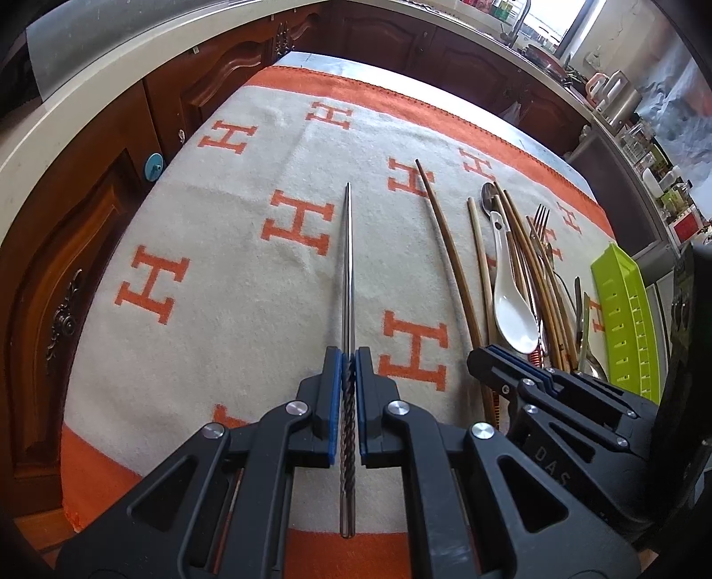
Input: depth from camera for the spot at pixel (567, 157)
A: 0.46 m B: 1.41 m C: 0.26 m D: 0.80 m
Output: D
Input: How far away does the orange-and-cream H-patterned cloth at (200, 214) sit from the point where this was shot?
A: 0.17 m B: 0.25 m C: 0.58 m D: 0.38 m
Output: A
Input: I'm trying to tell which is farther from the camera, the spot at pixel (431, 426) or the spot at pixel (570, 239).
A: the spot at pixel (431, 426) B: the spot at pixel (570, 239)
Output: B
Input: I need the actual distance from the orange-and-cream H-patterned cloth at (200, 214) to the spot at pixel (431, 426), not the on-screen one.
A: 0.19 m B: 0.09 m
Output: A
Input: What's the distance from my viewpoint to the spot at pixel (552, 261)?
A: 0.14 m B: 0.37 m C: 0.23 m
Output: C
